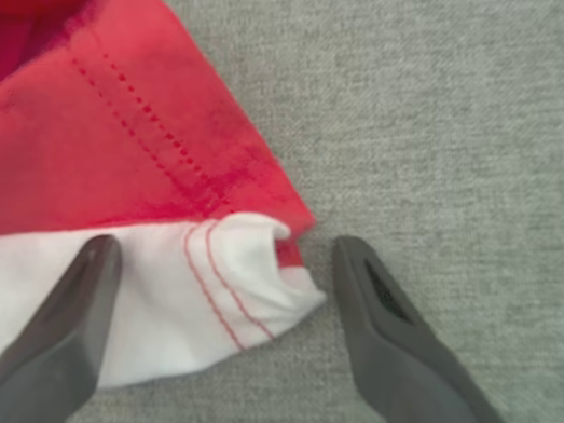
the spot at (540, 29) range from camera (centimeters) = 11.4
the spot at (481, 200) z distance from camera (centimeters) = 10.6
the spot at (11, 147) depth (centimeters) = 8.7
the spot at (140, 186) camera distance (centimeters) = 9.6
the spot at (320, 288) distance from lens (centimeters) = 10.5
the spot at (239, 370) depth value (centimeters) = 10.3
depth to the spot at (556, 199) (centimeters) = 10.5
